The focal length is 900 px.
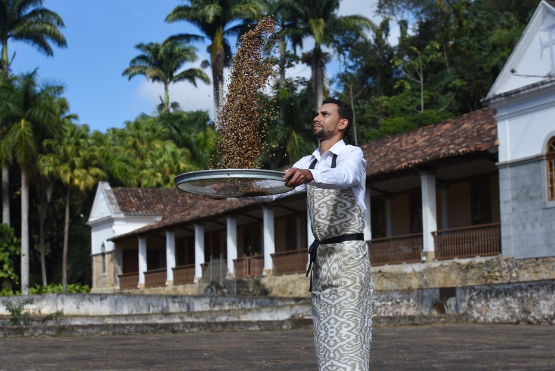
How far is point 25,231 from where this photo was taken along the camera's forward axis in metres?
39.3

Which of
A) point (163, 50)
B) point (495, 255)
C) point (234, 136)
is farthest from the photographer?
point (163, 50)

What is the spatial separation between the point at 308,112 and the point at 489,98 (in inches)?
731

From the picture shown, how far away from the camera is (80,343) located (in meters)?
10.6

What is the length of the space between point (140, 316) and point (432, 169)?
871cm

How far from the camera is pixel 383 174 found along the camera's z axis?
72.8 ft

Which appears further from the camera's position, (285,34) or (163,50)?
(163,50)

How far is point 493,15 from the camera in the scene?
4266 centimetres

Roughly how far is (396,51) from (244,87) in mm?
44017

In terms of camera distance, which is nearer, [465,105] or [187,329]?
[187,329]

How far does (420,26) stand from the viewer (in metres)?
47.5

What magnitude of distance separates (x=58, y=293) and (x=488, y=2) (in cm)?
2961

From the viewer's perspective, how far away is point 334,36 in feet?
132

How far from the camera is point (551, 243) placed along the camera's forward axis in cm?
1855

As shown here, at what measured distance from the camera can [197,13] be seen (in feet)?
128

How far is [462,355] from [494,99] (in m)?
12.7

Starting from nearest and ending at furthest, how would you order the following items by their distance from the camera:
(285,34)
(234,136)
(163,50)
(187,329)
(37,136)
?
(234,136)
(187,329)
(285,34)
(37,136)
(163,50)

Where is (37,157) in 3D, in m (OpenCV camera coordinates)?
(-10.77, -1.25, 40.23)

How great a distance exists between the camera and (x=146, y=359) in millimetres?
8099

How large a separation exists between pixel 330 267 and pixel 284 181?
548 millimetres

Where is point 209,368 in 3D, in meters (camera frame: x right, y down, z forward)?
(-0.53, 1.45, 7.08)

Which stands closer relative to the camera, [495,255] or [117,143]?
[495,255]

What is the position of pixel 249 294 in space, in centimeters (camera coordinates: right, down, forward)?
(-87, 341, 2804)
